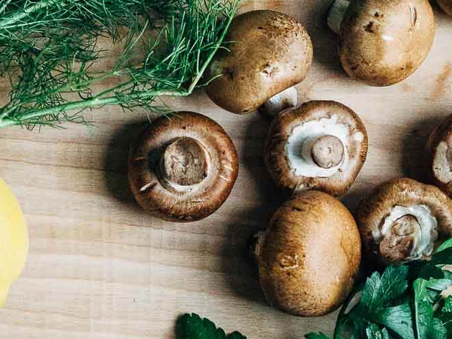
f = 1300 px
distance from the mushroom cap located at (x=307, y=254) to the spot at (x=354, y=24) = 0.108 metres.
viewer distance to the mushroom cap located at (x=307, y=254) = 0.564 metres.
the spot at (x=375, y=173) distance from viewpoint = 0.612 metres.
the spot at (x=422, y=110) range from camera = 0.612 metres.
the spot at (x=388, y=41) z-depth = 0.577 metres.
